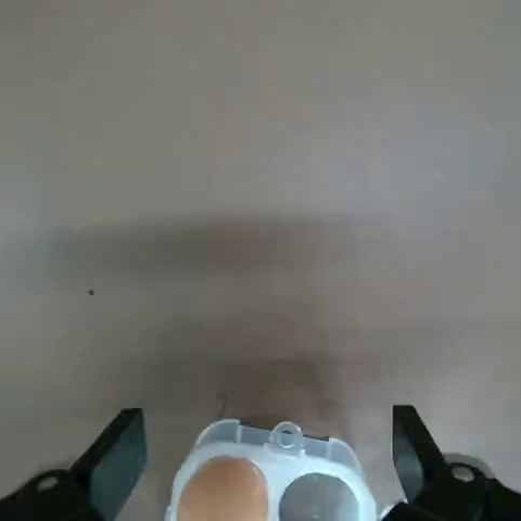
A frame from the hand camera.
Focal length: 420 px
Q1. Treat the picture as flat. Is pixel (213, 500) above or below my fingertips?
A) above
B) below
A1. B

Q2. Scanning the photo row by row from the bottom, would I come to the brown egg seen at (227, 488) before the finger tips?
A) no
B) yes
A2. B

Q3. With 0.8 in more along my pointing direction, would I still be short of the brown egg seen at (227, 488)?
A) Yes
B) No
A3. A

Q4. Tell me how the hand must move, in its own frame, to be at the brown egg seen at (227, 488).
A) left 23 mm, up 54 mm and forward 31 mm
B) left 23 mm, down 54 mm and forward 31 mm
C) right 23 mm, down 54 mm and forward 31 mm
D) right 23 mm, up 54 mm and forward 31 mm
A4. B

